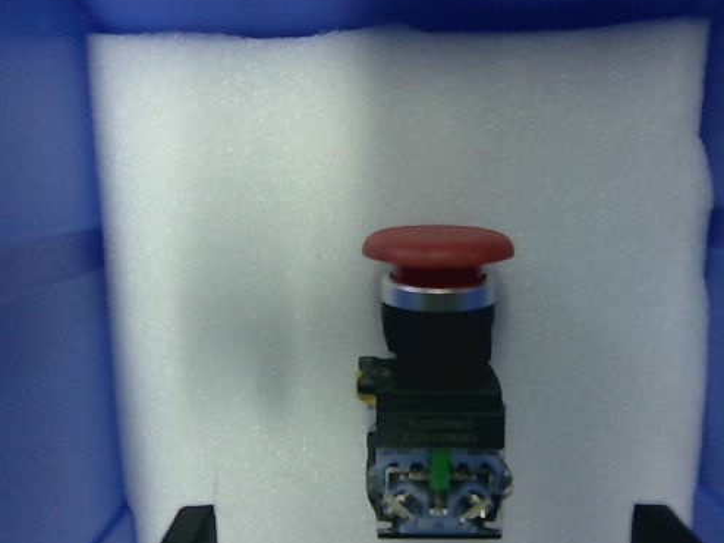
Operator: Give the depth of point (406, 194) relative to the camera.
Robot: Approximately 0.19 m
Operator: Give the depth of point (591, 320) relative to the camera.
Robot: Approximately 0.20 m
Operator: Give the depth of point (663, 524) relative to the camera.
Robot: Approximately 0.13 m
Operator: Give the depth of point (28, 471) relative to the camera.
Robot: Approximately 0.16 m
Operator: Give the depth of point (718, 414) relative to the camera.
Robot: Approximately 0.19 m
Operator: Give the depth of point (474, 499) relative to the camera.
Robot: Approximately 0.17 m
